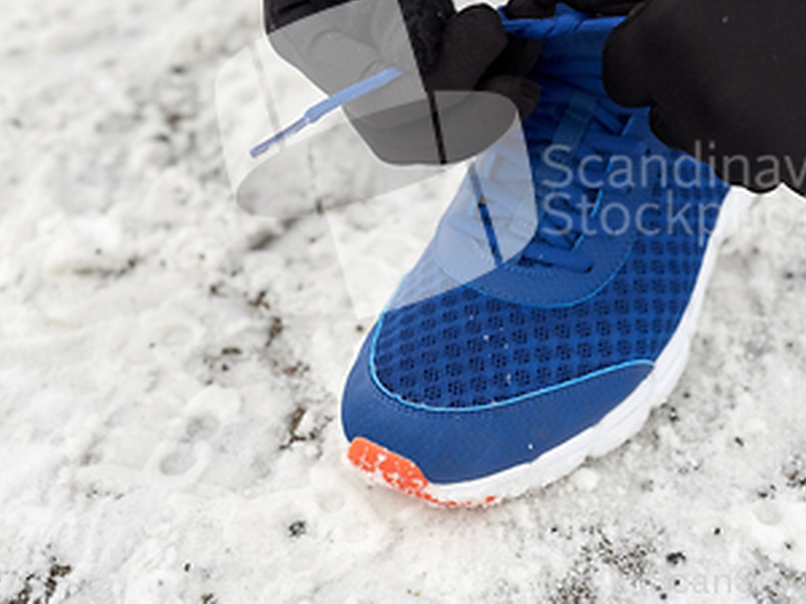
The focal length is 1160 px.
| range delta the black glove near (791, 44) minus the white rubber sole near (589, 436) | -0.082m |
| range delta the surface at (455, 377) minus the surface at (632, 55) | 0.059m |
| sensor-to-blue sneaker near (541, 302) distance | 0.419m |
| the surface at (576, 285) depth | 0.424m |
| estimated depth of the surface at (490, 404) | 0.398m |
